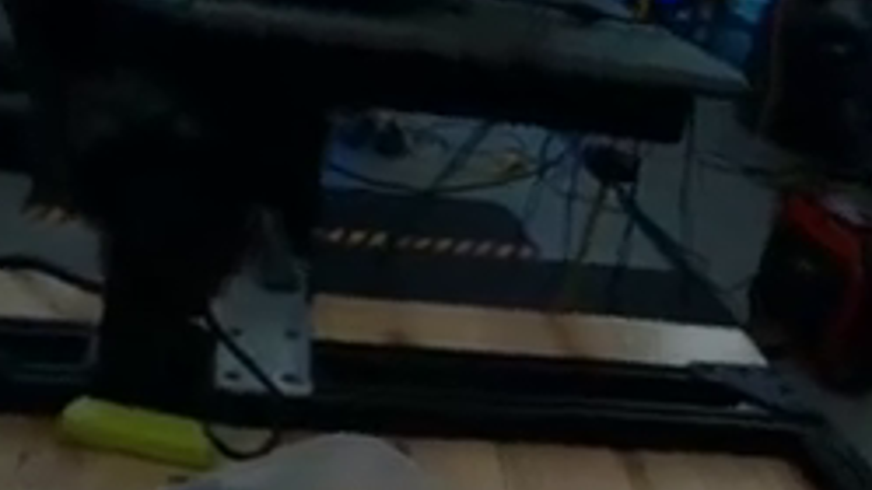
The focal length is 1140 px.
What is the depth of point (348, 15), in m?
0.89
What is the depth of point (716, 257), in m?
3.33
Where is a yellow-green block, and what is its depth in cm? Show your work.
Location: (138, 432)
Edges: (61, 415), (211, 449)
Size in the image = √((211 − 61)² + (449 − 415)²) = 154 px
Real size ≈ 7.6 cm
Distance = focal length × real size / size in the image = 1140 × 7.6 / 154 = 56.3 cm
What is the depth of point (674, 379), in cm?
69.9
